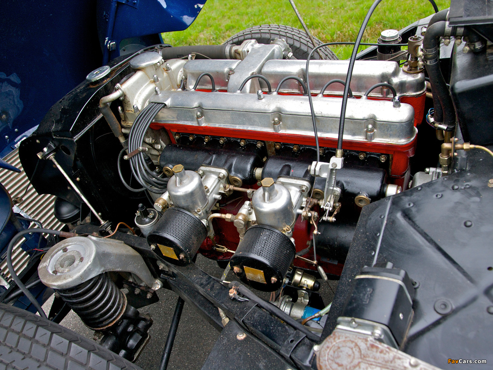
Can you estimate how wide the coil spring at (96, 301) actually is? 118 mm
Estimate the air filter housing at (263, 258)'s real width, not how big it looks in the image. 122 mm
How much jaw opening does the metal strut rod at (73, 185) require? 12 mm
